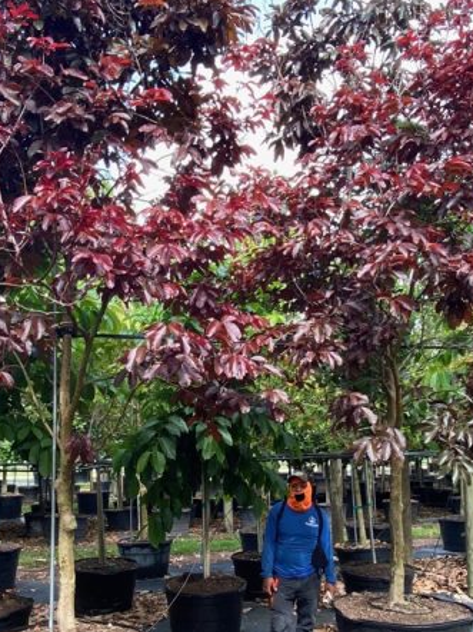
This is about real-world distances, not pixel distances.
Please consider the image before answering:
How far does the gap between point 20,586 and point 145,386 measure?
3814mm

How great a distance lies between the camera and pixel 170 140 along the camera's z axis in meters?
3.67

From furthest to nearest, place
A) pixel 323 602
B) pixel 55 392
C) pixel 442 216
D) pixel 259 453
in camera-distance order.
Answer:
pixel 323 602 → pixel 259 453 → pixel 442 216 → pixel 55 392

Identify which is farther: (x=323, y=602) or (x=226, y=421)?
(x=323, y=602)

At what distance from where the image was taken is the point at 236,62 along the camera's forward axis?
3762 millimetres

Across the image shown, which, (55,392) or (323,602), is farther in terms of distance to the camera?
(323,602)

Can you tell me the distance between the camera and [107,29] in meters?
3.74

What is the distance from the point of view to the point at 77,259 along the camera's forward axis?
2921 mm

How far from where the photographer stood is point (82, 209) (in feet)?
9.98

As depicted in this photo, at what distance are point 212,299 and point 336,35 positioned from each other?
243 cm

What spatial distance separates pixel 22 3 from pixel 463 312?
10.0 ft

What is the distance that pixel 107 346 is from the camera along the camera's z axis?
17.2 feet

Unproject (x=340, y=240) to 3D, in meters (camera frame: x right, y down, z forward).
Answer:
(0.59, -0.41, 3.81)

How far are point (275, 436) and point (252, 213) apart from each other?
1.91 metres

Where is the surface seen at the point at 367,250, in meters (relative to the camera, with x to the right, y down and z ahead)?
(0.74, -0.35, 3.80)

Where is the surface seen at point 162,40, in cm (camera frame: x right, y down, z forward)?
(-40, -143, 362)

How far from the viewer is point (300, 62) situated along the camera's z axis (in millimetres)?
4896

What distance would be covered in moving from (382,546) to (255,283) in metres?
5.05

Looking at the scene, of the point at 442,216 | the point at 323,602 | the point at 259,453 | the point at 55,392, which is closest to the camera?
the point at 55,392

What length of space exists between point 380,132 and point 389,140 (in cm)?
10

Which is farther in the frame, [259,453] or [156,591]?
[156,591]

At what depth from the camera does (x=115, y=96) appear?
344cm

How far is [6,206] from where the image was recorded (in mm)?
3399
